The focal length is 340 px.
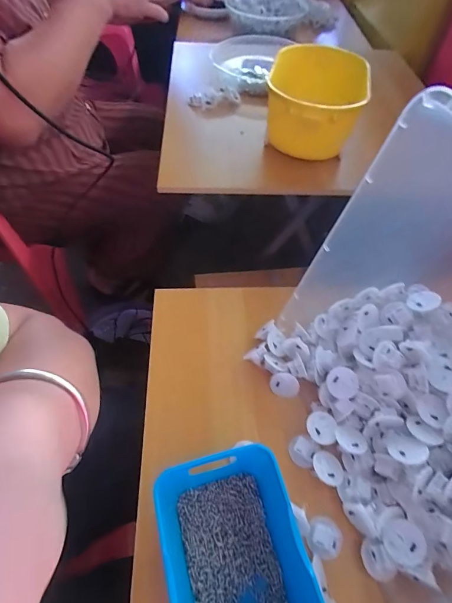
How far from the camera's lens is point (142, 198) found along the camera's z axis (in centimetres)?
73.1

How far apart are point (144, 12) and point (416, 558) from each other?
2.893 feet

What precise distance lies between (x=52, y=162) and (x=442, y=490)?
0.81 meters

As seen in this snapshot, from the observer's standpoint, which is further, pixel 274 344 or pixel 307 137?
pixel 307 137

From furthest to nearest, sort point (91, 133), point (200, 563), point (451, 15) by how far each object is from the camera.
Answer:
point (451, 15)
point (91, 133)
point (200, 563)

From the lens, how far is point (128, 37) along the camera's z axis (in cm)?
128.3

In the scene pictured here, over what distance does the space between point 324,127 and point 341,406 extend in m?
0.44

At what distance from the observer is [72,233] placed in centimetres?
76.7

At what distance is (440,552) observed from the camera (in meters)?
0.30

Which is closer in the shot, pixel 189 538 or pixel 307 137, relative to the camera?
pixel 189 538

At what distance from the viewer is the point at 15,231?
0.74 m

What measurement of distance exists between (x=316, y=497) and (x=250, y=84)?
0.82m

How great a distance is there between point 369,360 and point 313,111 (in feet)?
1.31

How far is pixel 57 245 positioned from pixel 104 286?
0.925ft

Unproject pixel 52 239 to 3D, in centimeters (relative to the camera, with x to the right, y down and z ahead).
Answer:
(-39.8, -14.2, 78.0)

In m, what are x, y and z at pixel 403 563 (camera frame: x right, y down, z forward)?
(0.150, 0.222, 0.288)

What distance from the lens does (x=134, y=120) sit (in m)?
0.88

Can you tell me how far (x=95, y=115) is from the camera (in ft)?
2.75

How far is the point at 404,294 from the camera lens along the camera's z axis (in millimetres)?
397

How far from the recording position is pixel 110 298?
1.06 metres

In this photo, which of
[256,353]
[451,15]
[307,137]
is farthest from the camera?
[451,15]

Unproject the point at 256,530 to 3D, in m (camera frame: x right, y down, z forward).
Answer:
(0.028, 0.212, 0.314)

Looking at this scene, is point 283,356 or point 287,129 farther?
point 287,129
